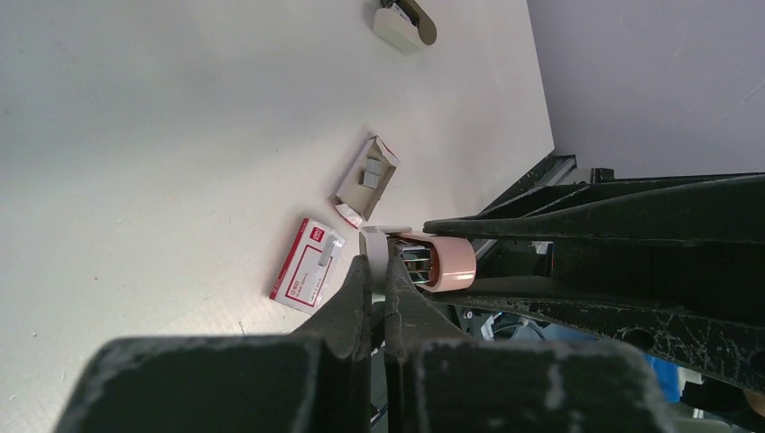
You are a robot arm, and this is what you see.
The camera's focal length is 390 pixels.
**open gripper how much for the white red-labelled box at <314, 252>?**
I'd estimate 0.035 meters.

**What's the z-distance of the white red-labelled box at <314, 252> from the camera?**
That's 0.304 meters.

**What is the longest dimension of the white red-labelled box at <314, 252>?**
I make the white red-labelled box at <314, 252> about 0.067 meters.

